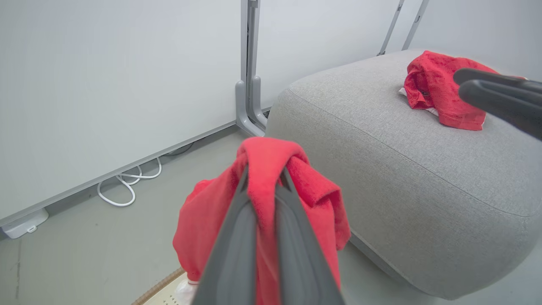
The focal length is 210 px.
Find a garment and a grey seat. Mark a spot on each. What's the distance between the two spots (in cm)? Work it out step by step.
Garment: pixel (432, 88), depth ~ 39.6 cm
Grey seat: pixel (439, 182), depth ~ 31.9 cm
Gap in the image plane ~ 17.8 cm
Depth gap = 39.6 - 31.9 = 7.7 cm
Total distance = sqrt(gap in the image plane**2 + depth gap**2) = sqrt(17.8**2 + 7.7**2) = 19.4 cm
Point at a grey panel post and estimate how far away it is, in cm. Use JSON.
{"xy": [420, 13], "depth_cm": 115.1}
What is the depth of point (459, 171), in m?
0.316
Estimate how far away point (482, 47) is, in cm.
97.2
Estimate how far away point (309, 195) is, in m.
0.090
